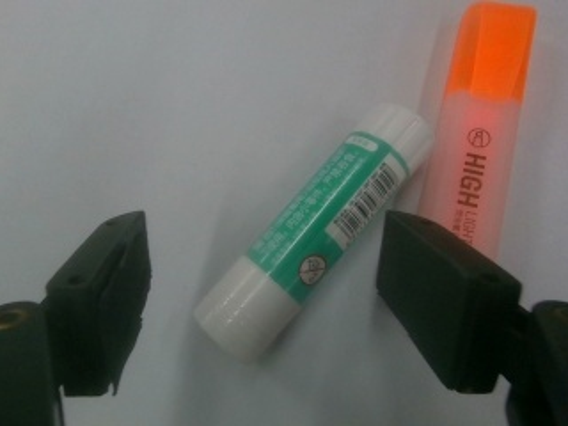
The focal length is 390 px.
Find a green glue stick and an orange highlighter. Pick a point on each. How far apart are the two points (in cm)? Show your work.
Green glue stick: pixel (249, 306), depth ~ 11.7 cm
Orange highlighter: pixel (464, 197), depth ~ 12.4 cm
Gap in the image plane ~ 7.8 cm
Depth gap = 12.4 - 11.7 = 0.7 cm
Straight-line distance = sqrt(gap in the image plane**2 + depth gap**2) = sqrt(7.8**2 + 0.7**2) = 7.8 cm
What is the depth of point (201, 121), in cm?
16.1
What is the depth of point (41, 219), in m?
0.161
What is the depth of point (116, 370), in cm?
7.5
